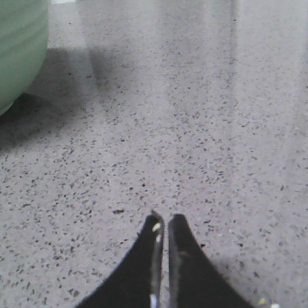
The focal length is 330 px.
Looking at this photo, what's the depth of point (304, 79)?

26.8 centimeters

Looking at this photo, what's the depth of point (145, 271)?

8.0 centimeters

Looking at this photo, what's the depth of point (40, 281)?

15.2 centimeters

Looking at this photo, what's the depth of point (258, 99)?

25.3 centimeters

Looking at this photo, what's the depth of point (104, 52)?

36.8 centimeters

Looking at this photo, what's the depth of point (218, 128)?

22.9 centimeters

